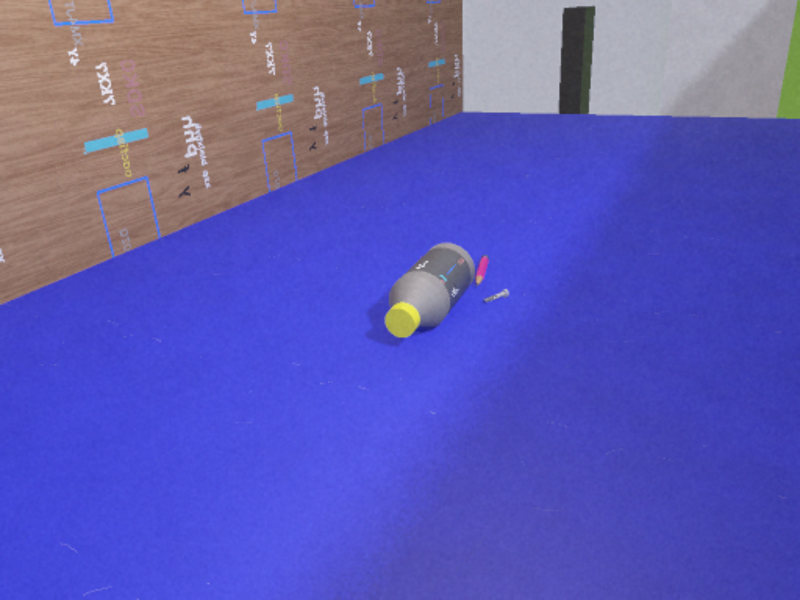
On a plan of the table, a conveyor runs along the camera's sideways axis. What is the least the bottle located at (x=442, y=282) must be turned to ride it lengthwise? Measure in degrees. 67°.
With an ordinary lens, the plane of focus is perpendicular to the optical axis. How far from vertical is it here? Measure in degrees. 24°.
